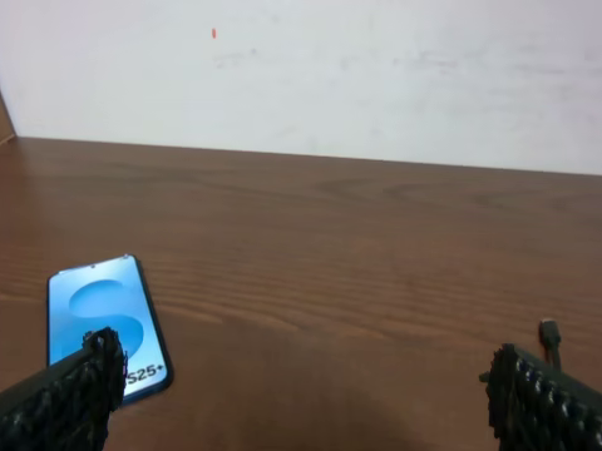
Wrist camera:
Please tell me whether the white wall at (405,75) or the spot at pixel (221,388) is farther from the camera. white wall at (405,75)
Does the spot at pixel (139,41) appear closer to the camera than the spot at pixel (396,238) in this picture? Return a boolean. False
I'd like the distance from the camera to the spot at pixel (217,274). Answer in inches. 15
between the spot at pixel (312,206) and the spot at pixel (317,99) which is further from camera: spot at pixel (317,99)
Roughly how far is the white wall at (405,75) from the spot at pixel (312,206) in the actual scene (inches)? 9
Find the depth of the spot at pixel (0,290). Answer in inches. 14
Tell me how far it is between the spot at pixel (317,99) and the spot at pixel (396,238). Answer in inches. 10
